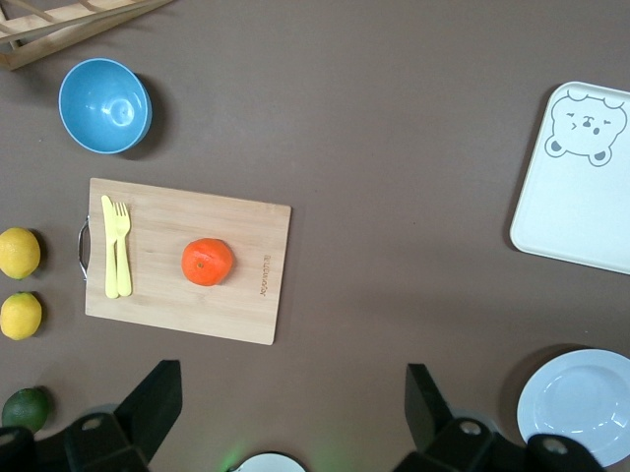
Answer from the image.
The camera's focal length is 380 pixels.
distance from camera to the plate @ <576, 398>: 0.65 m
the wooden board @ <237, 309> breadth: 0.33 m
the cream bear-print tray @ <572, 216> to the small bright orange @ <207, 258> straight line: 0.58 m
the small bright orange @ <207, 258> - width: 0.08 m
